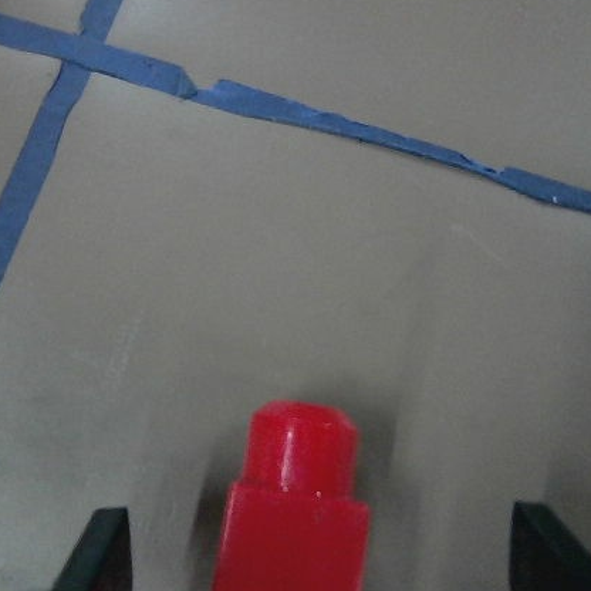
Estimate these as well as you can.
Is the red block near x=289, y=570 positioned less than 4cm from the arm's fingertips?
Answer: Yes.
